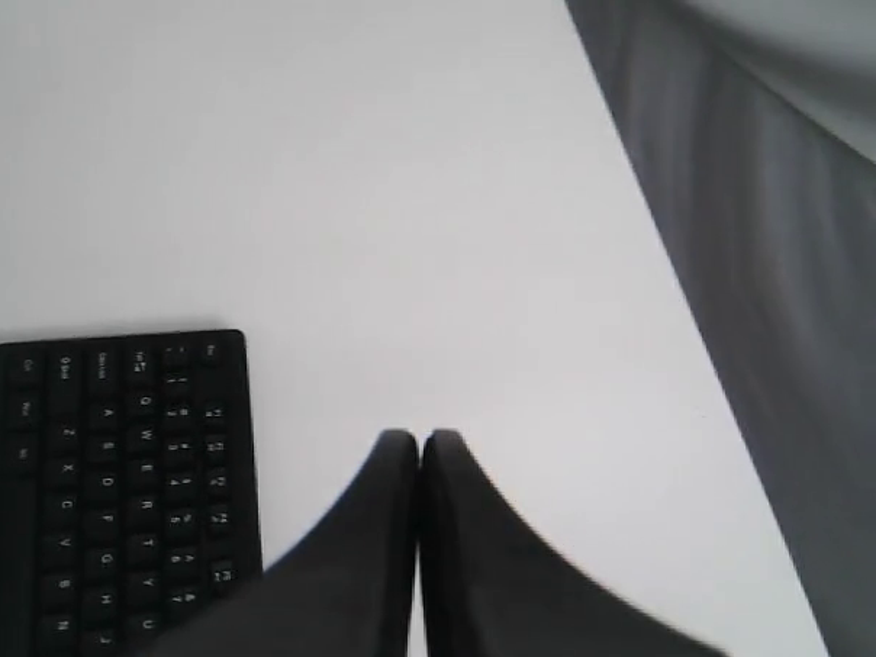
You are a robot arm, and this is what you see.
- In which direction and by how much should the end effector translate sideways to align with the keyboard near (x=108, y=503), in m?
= 0.15 to the left
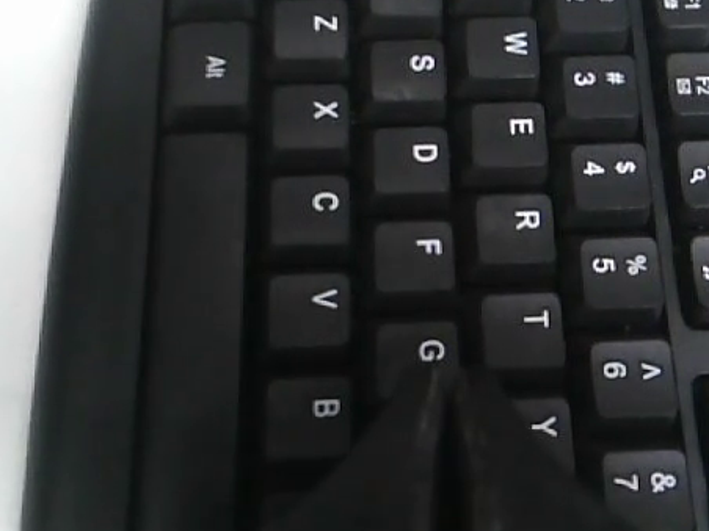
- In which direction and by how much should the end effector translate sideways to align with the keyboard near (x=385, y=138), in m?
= 0.01 to the left
